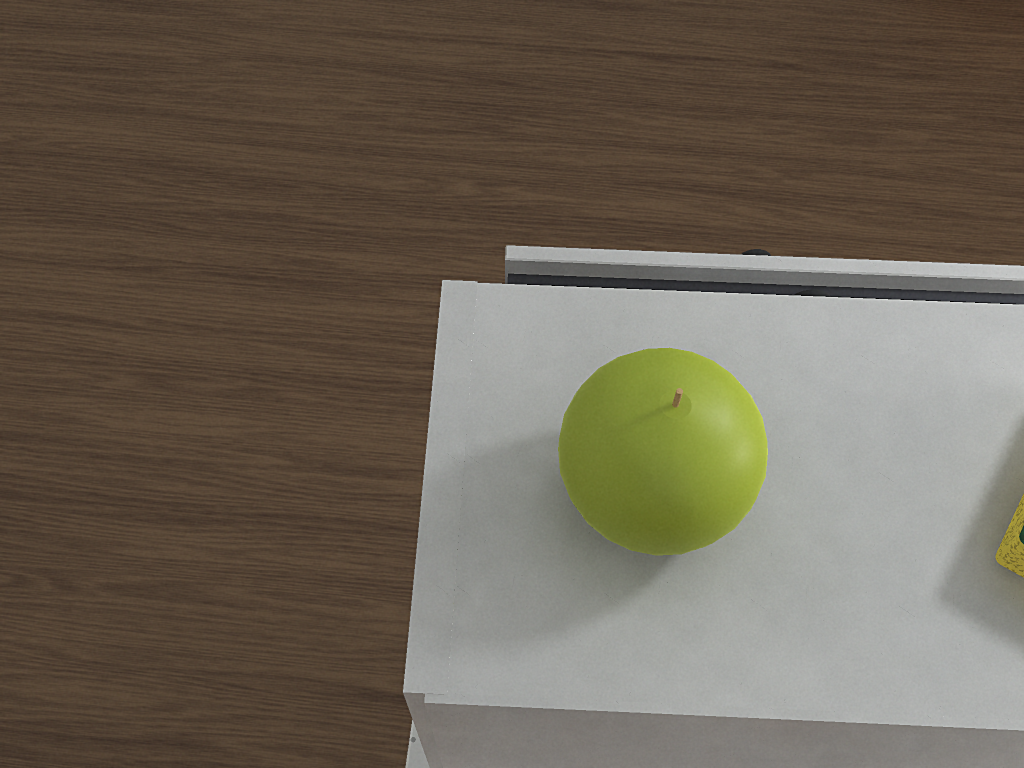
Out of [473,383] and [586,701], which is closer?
[586,701]

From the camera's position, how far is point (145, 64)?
2382 mm

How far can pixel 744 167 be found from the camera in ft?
7.340

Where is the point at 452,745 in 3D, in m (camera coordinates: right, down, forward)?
(-0.028, 0.167, 0.471)

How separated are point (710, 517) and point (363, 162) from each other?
6.475 ft

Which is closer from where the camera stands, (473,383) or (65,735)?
(473,383)

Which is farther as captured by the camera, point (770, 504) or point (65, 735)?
point (65, 735)

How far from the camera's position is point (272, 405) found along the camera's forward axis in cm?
192.9

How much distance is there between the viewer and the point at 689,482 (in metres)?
0.371

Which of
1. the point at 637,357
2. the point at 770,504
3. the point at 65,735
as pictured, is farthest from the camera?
the point at 65,735

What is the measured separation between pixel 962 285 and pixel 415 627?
449mm

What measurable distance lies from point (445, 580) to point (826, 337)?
21.5cm

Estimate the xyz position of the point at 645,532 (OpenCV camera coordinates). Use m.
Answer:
(0.050, 0.056, 0.383)

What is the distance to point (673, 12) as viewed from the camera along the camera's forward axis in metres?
2.486

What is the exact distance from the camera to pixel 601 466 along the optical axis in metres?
0.380

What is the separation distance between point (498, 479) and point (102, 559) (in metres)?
1.527

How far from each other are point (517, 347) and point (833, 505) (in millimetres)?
159

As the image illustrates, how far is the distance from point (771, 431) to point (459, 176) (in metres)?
1.836

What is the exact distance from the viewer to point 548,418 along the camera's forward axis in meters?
0.461

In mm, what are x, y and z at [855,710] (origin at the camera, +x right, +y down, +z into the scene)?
(134, 128, 397)

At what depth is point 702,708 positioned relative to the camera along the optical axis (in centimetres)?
39.7

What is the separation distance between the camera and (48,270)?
208.2cm

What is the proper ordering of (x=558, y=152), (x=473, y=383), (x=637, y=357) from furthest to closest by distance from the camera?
1. (x=558, y=152)
2. (x=473, y=383)
3. (x=637, y=357)
